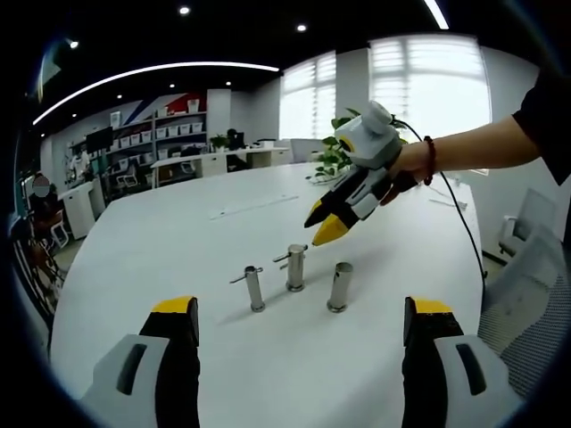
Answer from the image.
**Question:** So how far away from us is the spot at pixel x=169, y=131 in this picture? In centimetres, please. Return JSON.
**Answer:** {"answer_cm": 382.8}

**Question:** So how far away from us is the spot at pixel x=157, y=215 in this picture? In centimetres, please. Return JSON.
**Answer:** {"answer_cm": 46.7}

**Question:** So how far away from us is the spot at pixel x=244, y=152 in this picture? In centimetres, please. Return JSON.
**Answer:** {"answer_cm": 327.6}

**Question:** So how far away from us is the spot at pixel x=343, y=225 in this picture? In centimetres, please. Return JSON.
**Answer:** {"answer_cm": 24.0}

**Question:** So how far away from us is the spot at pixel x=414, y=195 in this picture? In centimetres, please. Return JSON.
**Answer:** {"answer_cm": 70.8}

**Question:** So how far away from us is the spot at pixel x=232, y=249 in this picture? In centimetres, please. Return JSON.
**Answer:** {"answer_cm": 33.2}

